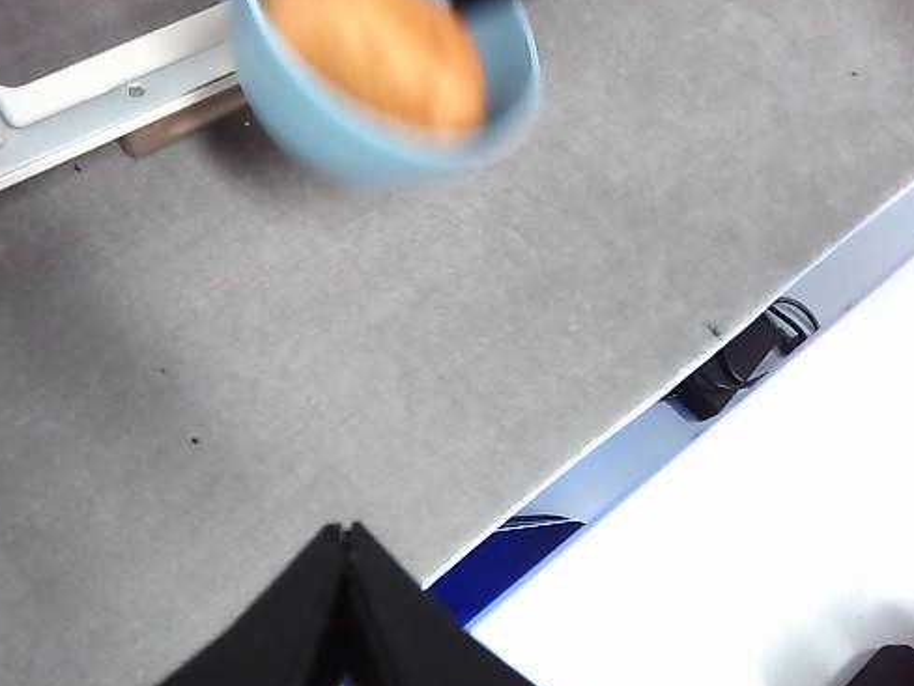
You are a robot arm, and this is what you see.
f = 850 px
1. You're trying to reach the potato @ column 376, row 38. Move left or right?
Right
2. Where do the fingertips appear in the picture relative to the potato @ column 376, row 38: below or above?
Below
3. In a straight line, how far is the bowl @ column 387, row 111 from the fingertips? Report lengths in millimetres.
234 millimetres
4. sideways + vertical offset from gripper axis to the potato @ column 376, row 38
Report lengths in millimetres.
Right by 11 millimetres, up by 80 millimetres
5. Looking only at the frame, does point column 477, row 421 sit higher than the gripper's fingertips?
Yes
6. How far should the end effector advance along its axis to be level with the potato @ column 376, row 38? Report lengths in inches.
9 inches
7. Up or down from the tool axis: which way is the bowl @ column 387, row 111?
Up
